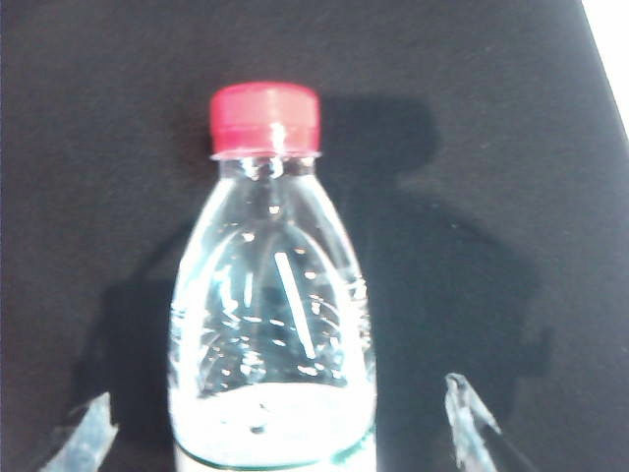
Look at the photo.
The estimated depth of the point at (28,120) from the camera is 16.4 centimeters.
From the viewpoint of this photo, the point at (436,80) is 16.9 centimeters away.
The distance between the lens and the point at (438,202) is 17.2 centimeters.
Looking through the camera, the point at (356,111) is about 16.9 centimeters away.
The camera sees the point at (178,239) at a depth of 16.9 centimeters.
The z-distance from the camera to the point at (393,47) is 16.7 centimeters.
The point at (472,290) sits 17.6 centimeters from the camera.
